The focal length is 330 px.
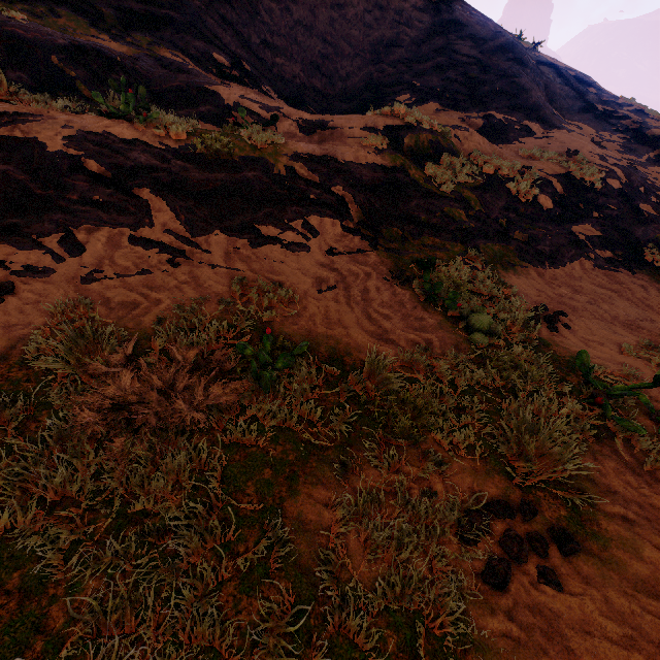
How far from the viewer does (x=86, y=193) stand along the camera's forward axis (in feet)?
13.3

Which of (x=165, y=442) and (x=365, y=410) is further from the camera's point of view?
(x=365, y=410)

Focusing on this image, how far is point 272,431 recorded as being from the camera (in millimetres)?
2568

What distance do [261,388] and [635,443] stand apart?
340cm

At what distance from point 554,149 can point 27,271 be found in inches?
518

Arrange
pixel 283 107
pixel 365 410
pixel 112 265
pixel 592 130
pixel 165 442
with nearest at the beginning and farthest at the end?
pixel 165 442 < pixel 365 410 < pixel 112 265 < pixel 283 107 < pixel 592 130

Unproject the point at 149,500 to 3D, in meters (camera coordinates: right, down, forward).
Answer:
(-1.09, 1.02, 1.98)

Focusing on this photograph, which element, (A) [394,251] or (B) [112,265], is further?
(A) [394,251]

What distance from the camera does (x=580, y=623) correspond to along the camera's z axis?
1.77 metres

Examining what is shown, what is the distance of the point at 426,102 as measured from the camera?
10977 mm

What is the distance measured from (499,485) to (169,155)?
5624 millimetres

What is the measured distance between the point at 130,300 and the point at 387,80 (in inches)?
493

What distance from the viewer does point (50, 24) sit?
633 centimetres

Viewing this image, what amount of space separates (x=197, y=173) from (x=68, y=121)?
1715 mm

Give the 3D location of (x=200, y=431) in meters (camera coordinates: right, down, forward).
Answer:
(-0.99, 0.77, 2.52)

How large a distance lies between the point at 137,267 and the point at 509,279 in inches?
232

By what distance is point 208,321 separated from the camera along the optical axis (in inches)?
138

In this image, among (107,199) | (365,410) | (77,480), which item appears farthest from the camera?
(107,199)

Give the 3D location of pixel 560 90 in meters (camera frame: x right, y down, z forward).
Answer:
(9.30, -9.68, 13.32)

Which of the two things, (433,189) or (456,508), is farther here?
(433,189)

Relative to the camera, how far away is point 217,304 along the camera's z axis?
371 centimetres

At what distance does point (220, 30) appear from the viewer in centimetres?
879

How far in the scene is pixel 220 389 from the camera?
8.27 ft
